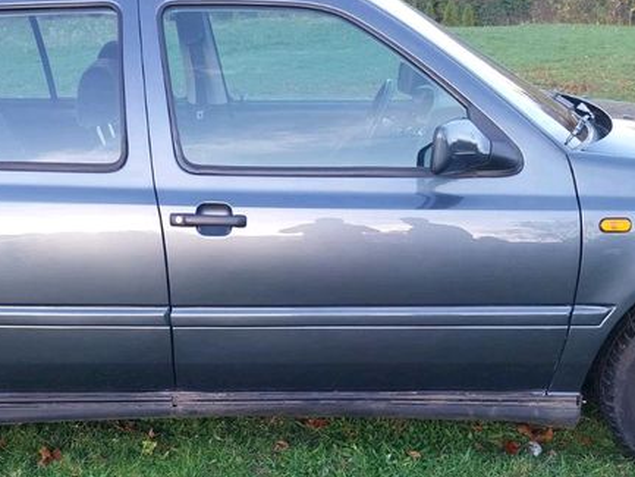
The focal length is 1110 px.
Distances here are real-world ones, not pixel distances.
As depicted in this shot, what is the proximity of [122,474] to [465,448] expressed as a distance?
1318 millimetres

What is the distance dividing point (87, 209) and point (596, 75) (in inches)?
448

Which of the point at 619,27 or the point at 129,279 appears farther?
the point at 619,27

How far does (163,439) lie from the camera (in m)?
4.41

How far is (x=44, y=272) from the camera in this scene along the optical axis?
3.78 meters

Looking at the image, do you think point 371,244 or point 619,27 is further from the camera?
point 619,27

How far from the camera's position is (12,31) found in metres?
4.04

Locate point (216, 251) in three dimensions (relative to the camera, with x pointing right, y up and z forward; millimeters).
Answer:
(-342, -46, 3749)

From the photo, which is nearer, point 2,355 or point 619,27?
point 2,355

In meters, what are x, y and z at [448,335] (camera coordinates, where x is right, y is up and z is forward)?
(0.45, -0.34, 3.87)

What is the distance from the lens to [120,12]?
3924mm

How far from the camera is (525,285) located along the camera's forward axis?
150 inches

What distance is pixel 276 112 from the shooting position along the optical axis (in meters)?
4.06

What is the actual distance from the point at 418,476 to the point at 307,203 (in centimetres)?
110

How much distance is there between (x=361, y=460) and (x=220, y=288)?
90cm

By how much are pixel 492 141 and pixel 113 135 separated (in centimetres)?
128

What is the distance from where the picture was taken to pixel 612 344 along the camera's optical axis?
4.00 m

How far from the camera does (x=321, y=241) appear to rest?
12.3ft

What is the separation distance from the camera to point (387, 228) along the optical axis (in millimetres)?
3754

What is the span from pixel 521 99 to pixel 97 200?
59.5 inches

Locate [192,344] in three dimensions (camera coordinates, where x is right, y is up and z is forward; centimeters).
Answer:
(-44, -37, 387)
